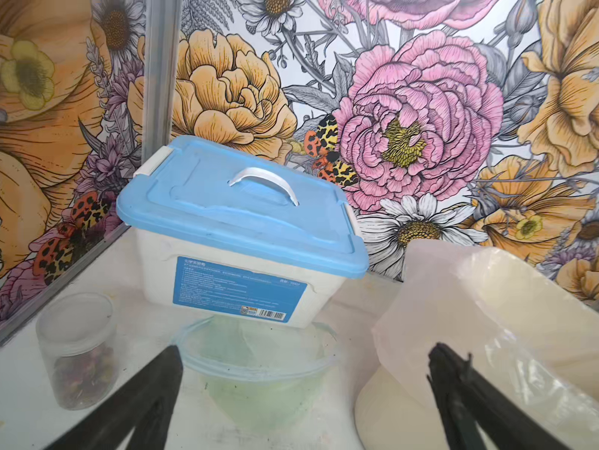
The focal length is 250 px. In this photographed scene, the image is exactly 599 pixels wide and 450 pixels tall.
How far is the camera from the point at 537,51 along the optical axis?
1.375 ft

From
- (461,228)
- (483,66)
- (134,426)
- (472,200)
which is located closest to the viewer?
(134,426)

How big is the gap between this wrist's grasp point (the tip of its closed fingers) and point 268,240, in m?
0.225

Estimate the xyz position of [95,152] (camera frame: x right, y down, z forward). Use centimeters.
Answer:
(-30.3, -10.1, 38.6)

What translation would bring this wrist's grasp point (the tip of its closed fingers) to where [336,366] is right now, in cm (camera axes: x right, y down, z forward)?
(5.8, 17.2, 32.5)

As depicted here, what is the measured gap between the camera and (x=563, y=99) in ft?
1.483

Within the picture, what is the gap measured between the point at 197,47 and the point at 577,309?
0.674m

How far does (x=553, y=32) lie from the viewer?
40.4 cm

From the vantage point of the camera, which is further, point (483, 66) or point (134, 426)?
point (483, 66)

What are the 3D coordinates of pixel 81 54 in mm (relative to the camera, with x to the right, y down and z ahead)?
(-261, -192, 309)

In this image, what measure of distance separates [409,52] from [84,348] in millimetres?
583

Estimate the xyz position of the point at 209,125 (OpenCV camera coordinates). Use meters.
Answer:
(-0.184, -0.192, 0.524)

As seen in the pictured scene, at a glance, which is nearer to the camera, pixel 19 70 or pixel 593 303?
pixel 19 70

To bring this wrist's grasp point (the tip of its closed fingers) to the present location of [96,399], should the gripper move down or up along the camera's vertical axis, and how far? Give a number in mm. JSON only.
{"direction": "down", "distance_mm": 130}

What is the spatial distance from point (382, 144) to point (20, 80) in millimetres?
522

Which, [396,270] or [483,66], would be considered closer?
[483,66]

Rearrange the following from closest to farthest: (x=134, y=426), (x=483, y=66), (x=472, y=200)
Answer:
(x=134, y=426)
(x=483, y=66)
(x=472, y=200)

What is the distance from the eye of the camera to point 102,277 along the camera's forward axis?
1.306 ft

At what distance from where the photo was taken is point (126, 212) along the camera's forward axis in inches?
10.97

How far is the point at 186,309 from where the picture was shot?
40.3cm

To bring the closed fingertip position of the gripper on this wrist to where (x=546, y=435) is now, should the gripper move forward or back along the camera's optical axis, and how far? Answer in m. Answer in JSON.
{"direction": "back", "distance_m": 0.040}

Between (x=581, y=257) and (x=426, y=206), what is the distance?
44.2 cm

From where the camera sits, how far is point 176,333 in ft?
1.228

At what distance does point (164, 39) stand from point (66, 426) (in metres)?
0.508

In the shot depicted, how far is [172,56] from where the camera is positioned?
1.479ft

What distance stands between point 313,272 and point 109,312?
0.227 m

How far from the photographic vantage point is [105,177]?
425 millimetres
